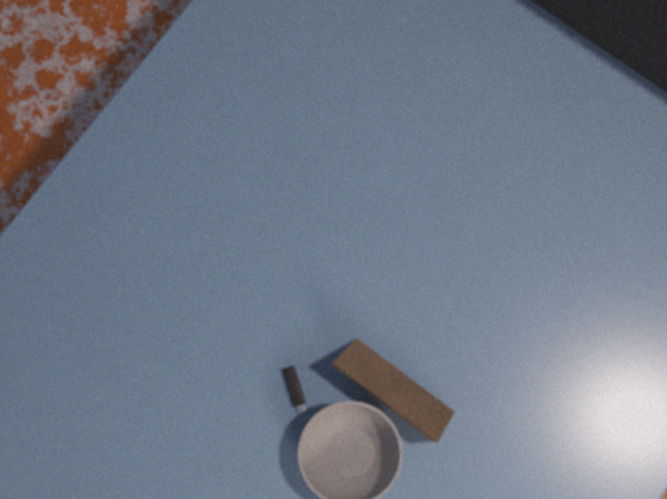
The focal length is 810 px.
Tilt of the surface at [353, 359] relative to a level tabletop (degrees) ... 55
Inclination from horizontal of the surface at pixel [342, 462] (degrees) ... 0
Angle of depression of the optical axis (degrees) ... 77
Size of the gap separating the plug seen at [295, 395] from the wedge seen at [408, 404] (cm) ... 4.0
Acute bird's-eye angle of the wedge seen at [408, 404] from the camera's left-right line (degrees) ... 37
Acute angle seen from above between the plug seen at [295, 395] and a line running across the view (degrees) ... 72
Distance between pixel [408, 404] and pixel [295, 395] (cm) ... 12.0
